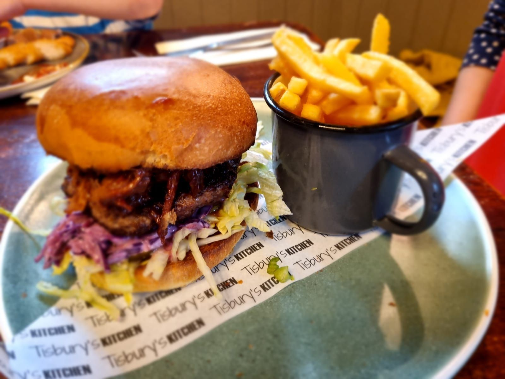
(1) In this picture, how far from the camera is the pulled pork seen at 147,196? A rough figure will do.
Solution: Around 234 mm
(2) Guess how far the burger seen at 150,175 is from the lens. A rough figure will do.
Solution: Around 229 mm
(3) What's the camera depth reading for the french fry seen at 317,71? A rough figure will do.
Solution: Around 234 mm
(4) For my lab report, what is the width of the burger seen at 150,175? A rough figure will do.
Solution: Around 131 mm
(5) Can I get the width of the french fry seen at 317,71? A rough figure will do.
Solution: Around 9 mm
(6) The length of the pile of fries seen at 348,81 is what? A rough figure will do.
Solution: Around 88 mm
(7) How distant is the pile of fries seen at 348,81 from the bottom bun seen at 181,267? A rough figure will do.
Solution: Around 129 mm
